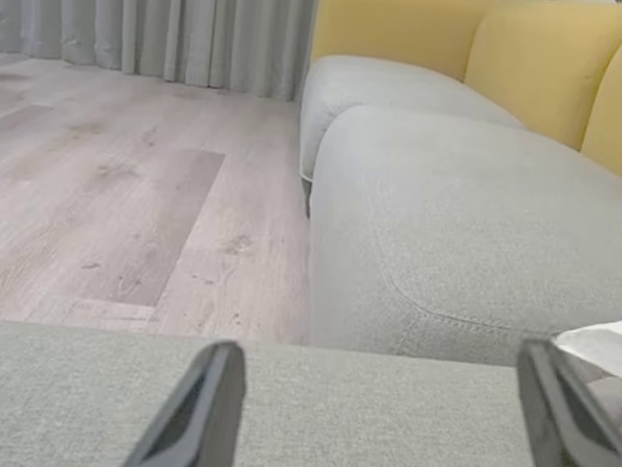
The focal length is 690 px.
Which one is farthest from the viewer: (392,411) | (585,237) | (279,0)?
(279,0)

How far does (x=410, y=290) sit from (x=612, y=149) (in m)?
1.03

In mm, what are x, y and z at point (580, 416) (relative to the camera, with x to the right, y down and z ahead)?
(34, 23, 82)

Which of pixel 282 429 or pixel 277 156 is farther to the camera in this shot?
pixel 277 156

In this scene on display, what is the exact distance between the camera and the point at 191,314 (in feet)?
4.07

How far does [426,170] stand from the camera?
0.97m

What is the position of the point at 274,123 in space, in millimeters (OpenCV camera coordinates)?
(-144, -456, 3020)

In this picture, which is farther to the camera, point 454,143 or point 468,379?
point 454,143

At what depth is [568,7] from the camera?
195.1cm

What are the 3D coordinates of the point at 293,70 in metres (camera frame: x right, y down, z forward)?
(-0.079, -0.818, 3.636)

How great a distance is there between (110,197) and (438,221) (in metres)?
1.20

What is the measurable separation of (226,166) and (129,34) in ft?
5.45

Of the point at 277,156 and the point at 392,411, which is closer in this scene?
the point at 392,411

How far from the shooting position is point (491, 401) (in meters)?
0.37

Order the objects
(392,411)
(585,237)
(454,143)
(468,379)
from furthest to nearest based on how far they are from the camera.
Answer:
(454,143), (585,237), (468,379), (392,411)

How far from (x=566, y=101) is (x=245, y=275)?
35.74 inches

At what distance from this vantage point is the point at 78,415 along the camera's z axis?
1.006 ft

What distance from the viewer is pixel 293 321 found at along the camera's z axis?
1.26 m

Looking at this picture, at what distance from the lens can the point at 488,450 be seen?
0.31 meters

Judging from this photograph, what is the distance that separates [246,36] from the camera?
3588mm

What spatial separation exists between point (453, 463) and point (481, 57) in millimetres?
2437

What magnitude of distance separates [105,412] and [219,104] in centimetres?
296.1

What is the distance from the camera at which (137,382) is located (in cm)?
34.4
